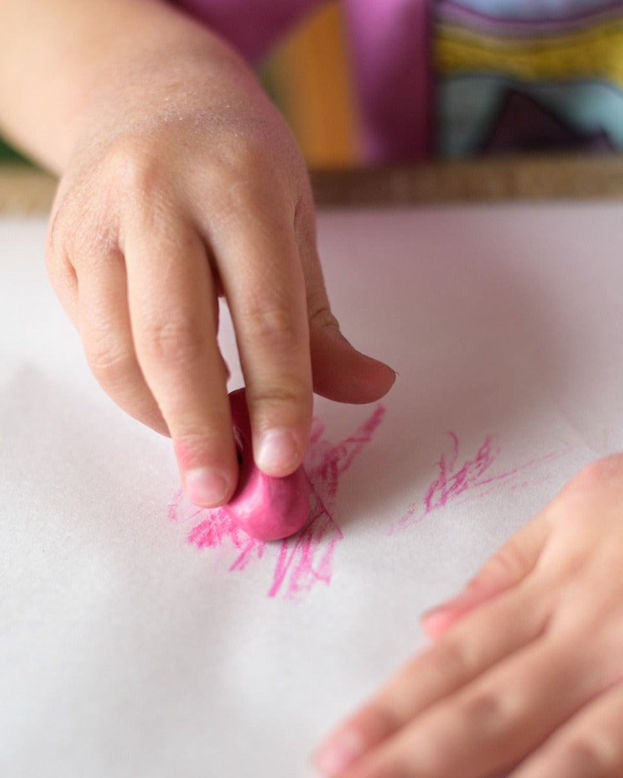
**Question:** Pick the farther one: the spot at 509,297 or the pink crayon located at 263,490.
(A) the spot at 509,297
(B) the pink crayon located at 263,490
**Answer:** (A) the spot at 509,297

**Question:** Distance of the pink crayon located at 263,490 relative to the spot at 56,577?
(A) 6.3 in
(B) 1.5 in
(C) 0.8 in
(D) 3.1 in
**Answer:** (B) 1.5 in

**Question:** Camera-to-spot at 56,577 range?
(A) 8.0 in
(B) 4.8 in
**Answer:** (A) 8.0 in

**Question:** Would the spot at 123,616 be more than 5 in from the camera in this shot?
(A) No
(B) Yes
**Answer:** (B) Yes

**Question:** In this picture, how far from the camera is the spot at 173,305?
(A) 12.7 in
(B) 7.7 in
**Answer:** (B) 7.7 in

